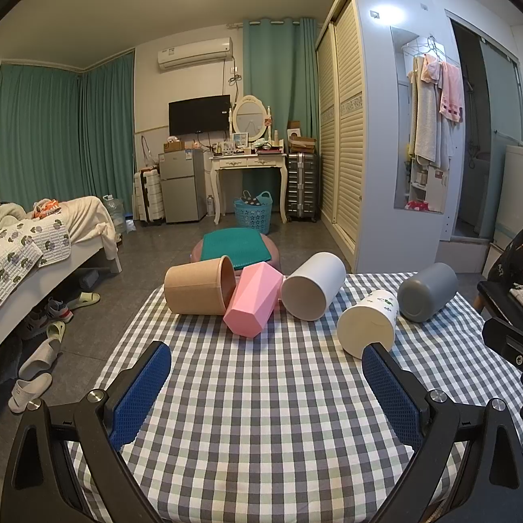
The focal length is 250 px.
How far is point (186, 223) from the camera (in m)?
2.633
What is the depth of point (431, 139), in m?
0.979
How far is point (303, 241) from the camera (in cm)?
200.9
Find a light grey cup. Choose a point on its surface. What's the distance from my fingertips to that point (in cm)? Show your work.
Where the fingertips would meet: pixel (265, 340), depth ≈ 13.1 cm
Light grey cup: pixel (313, 285), depth ≈ 31.3 cm
Ahead = object depth - fingertip depth = 31.3 - 13.1 = 18.2 cm
Right of the fingertips ≈ 6.1 cm
Down from the fingertips ≈ -2.3 cm
Total distance = sqrt(ahead^2 + right^2 + down^2) = sqrt(18.2^2 + 6.1^2 + (-2.3)^2) = 19.3 cm
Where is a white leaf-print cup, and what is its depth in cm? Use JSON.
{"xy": [367, 327], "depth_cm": 25.7}
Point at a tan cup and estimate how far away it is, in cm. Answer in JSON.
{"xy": [198, 286], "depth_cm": 31.6}
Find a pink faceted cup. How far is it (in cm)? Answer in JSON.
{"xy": [252, 305], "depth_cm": 30.0}
